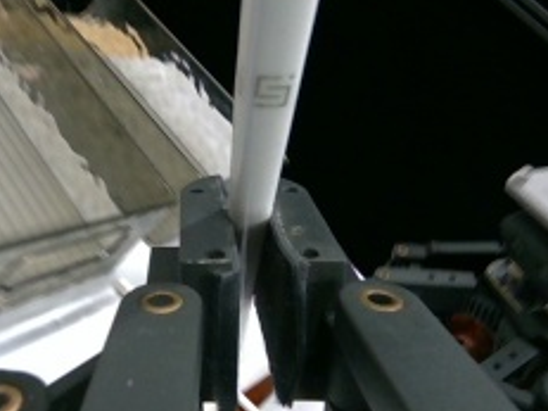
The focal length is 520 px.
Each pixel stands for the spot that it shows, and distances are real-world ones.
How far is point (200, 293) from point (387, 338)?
0.029 m

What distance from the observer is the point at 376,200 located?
1234 mm

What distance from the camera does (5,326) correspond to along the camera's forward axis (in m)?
0.264

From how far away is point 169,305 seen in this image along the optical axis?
0.071 metres

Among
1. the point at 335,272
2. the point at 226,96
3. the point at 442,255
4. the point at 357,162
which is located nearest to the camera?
the point at 335,272

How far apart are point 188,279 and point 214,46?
1314 millimetres

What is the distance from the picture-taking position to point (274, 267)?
8.8 centimetres

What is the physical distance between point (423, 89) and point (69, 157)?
95.1cm

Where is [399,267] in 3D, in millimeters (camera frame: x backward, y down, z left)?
(-300, 34, -68)

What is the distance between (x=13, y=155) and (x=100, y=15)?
0.242 m

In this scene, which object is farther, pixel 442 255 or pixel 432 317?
pixel 442 255

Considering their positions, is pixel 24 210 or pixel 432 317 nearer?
pixel 432 317

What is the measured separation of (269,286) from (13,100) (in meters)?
0.361

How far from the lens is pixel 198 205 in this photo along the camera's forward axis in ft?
0.321

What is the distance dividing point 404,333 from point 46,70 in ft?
1.180

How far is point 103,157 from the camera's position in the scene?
34.1 centimetres

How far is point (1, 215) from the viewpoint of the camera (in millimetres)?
307

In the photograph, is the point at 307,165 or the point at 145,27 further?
the point at 307,165

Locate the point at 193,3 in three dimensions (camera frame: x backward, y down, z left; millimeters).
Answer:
(-1321, -533, 214)

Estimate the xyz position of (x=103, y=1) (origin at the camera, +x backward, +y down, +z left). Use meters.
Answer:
(-0.510, -0.214, 0.178)

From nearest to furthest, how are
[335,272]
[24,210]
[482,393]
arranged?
[482,393]
[335,272]
[24,210]

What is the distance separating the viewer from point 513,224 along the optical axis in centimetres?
27.0

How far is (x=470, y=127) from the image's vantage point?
113.6cm
